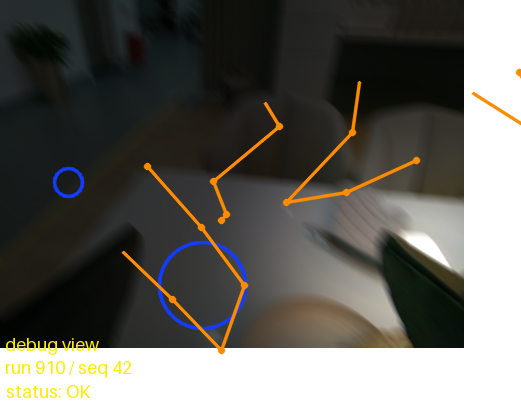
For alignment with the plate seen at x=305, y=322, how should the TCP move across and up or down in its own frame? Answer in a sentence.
To face the plate seen at x=305, y=322 head-on, the hand should translate 10.3 cm right and 33.7 cm down.
